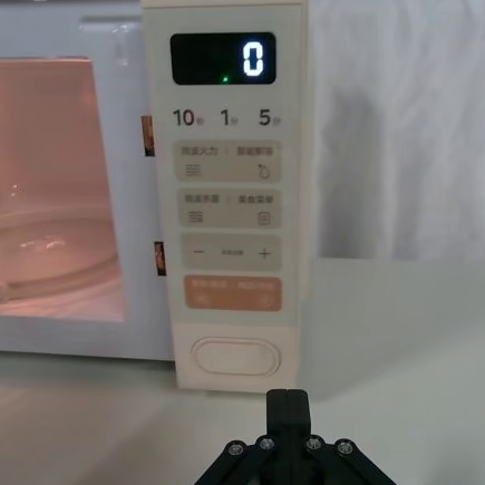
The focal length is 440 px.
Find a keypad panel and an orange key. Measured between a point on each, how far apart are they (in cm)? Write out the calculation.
Keypad panel: pixel (234, 357), depth: about 28.4 cm
Orange key: pixel (234, 292), depth: about 26.6 cm
Offset in the image plane: about 4.4 cm
Depth offset = 28.4 - 26.6 = 1.8 cm
Total distance = sqrt(offset in the image plane^2 + depth offset^2) = sqrt(4.4^2 + 1.8^2) = 4.8 cm
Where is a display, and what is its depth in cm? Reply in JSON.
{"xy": [223, 60], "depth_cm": 21.7}
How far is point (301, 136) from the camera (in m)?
0.229
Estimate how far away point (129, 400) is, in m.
0.304
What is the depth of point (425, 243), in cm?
61.4
